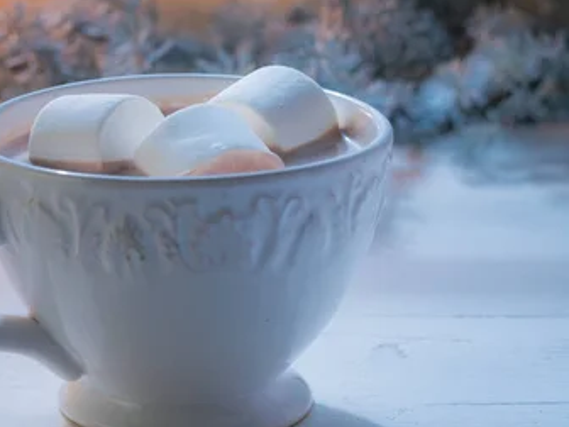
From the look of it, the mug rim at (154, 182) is 55.7cm from the camera.
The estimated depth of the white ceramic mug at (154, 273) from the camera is 56.5cm.
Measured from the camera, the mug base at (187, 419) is 59.8cm away.
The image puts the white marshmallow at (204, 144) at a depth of 57.2cm.
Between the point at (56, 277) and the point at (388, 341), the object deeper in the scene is the point at (388, 341).
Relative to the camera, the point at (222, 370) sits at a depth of 58.4cm.
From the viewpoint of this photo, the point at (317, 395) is 63.1cm away.
